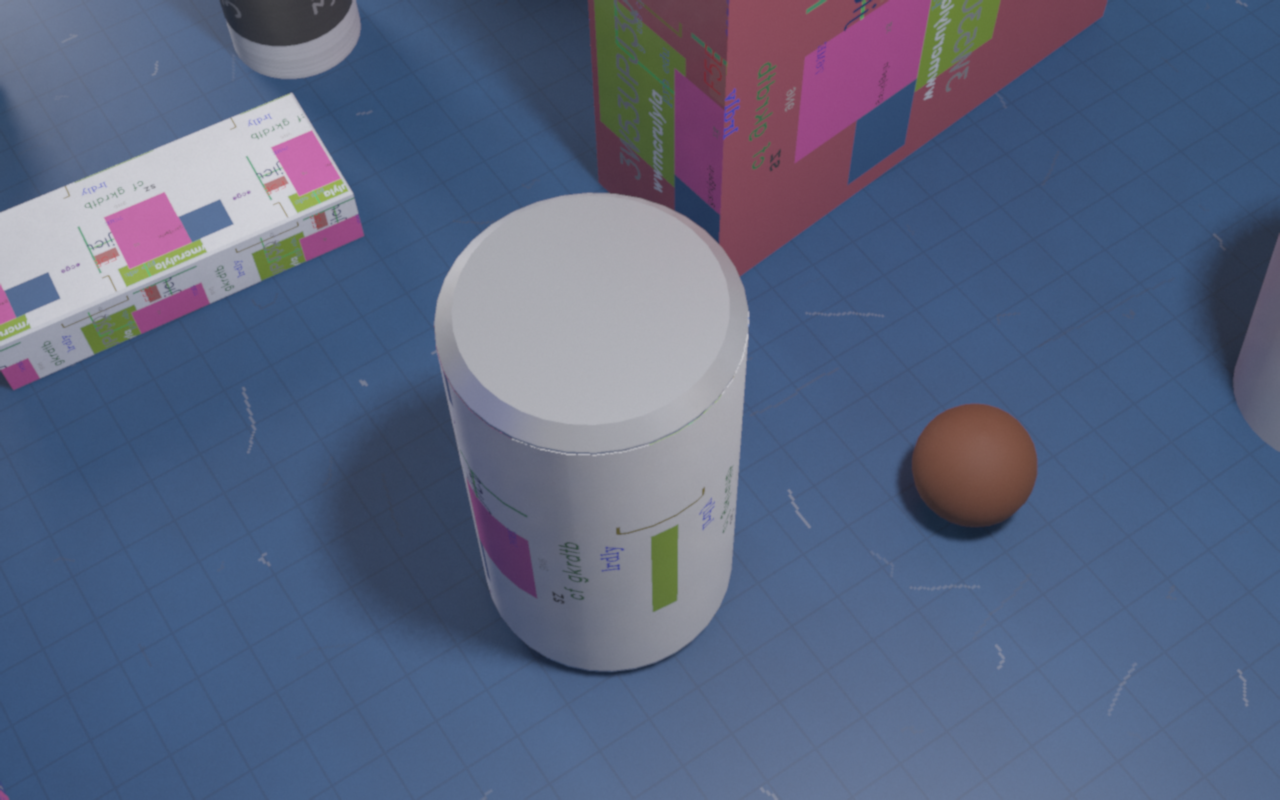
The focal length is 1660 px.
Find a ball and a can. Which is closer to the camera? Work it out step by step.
Ball: pixel (974, 465), depth: about 42.8 cm
Can: pixel (598, 422), depth: about 33.0 cm
Comparison: 33.0 < 42.8
Answer: can
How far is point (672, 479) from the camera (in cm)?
35.0
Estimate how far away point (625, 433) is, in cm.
33.1
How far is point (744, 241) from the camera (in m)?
0.48
